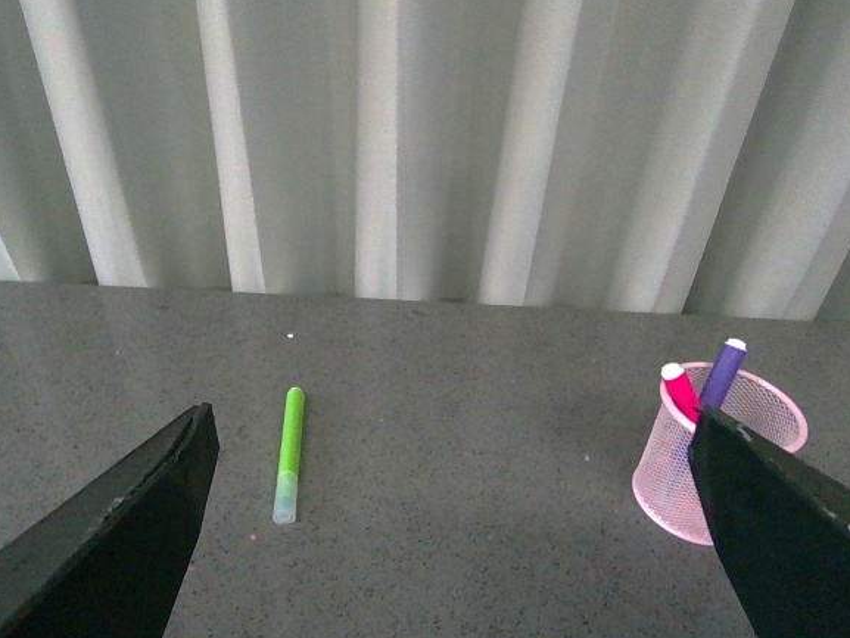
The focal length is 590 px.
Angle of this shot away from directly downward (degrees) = 58
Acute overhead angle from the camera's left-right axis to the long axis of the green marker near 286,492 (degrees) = 84
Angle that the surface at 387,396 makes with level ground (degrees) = 0
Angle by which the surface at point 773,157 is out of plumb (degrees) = 4
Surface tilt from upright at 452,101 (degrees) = 2
